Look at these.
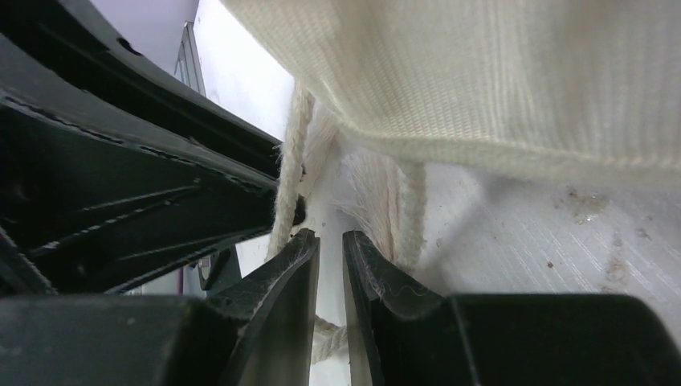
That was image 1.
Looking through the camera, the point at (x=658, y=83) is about seven centimetres away.
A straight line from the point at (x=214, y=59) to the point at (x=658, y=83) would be thirty-nine centimetres long.
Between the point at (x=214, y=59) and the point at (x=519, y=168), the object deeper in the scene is the point at (x=214, y=59).
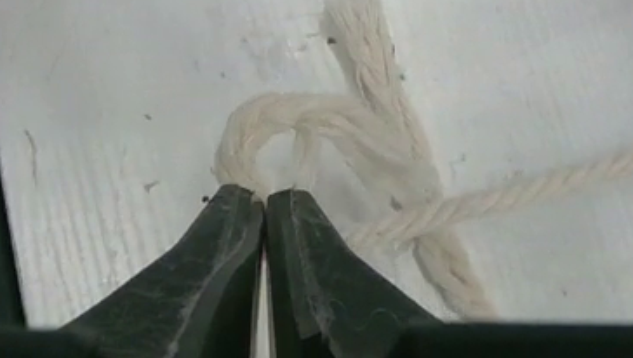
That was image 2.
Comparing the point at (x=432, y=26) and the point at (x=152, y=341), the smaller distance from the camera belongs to the point at (x=152, y=341).
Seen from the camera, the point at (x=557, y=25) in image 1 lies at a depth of eight centimetres.
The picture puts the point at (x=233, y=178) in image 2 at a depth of twenty-two centimetres.
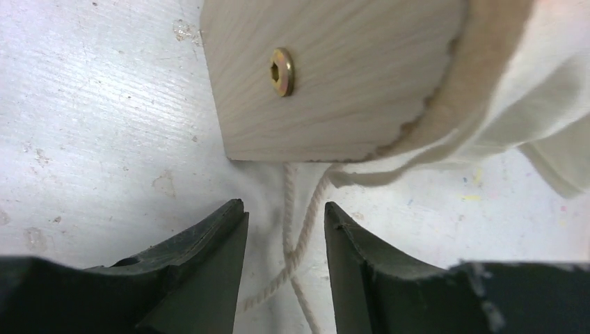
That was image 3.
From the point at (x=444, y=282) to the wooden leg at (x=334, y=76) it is four centimetres.
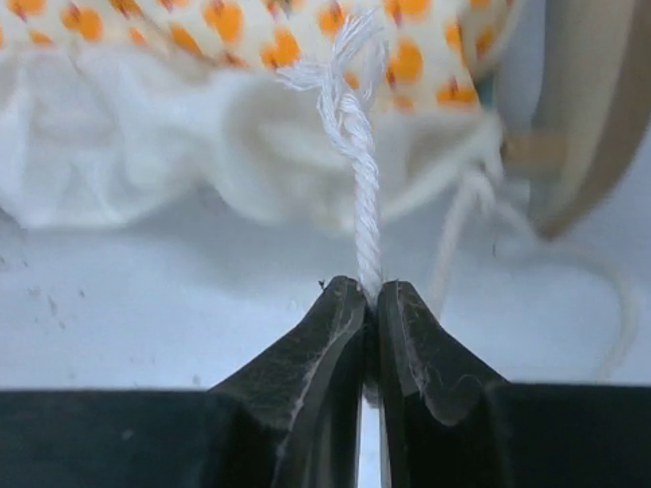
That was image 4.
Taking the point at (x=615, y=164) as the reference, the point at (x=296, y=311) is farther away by nineteen centimetres.
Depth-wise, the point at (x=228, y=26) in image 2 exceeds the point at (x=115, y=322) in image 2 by fifteen centimetres.
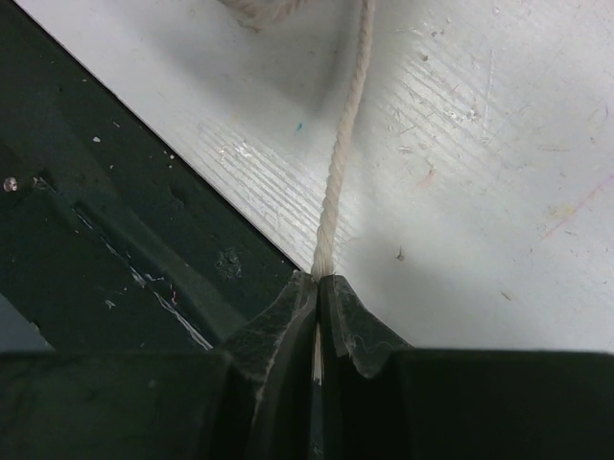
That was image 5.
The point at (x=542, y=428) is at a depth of three centimetres.
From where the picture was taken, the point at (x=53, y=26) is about twenty-three centimetres away.
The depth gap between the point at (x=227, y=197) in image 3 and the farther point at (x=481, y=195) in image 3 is nine centimetres.
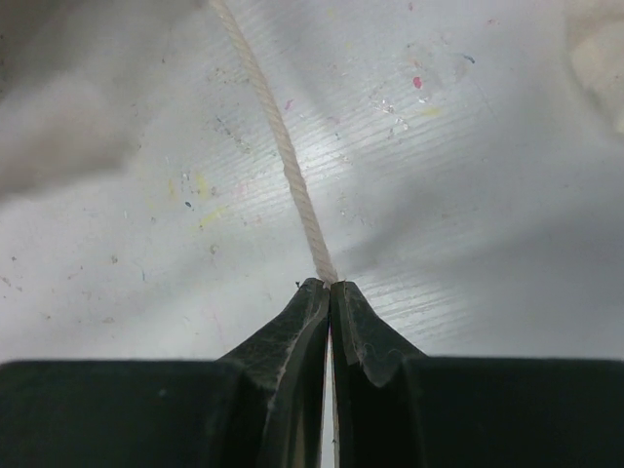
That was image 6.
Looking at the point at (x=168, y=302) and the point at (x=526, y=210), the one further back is the point at (x=168, y=302).
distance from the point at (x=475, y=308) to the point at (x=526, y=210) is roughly five centimetres
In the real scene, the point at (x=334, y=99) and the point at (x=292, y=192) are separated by five centimetres, point to point.
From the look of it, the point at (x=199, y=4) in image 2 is twenty-three centimetres from the camera.
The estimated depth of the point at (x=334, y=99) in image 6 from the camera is twenty-two centimetres.
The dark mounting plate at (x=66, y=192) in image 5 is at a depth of twenty-three centimetres.
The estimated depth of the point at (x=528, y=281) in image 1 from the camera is nine centimetres.
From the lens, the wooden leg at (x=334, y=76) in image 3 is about five centimetres away.
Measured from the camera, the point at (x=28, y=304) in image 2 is twenty-one centimetres away.
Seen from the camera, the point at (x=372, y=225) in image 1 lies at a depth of fourteen centimetres.
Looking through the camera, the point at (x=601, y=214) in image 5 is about seventeen centimetres away.
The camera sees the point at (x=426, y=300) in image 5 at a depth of nineteen centimetres.
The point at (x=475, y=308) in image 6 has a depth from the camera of twenty-one centimetres.
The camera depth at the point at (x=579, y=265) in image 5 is seventeen centimetres.
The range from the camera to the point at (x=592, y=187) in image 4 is eighteen centimetres.
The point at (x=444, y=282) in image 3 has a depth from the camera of four centimetres.
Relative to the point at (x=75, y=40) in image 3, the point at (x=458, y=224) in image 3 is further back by eleven centimetres.
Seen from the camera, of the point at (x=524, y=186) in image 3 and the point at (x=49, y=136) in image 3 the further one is the point at (x=524, y=186) in image 3.
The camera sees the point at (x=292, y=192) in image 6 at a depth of twenty-three centimetres.
